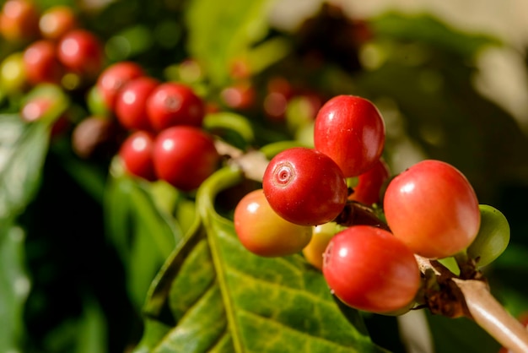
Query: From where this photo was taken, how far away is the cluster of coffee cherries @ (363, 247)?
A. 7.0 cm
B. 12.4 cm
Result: B. 12.4 cm
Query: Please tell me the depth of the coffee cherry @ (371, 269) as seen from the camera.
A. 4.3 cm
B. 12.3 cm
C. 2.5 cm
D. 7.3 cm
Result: B. 12.3 cm
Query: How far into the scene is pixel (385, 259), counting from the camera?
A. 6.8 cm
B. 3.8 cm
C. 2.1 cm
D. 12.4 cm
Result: D. 12.4 cm
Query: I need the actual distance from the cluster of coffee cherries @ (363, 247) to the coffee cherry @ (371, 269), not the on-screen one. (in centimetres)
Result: 0.3 cm
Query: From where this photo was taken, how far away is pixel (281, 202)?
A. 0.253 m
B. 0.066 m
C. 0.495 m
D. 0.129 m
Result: D. 0.129 m
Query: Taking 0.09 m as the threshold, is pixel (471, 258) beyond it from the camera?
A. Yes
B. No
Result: A. Yes
